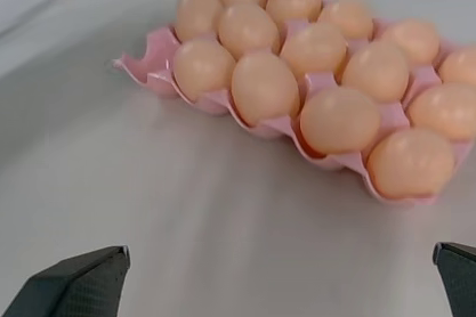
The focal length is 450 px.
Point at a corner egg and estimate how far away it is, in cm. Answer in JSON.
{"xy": [203, 64], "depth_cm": 26.7}
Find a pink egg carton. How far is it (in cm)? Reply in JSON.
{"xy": [150, 70], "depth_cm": 30.4}
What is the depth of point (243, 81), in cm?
25.3
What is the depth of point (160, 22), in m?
0.364
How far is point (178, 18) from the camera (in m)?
0.312
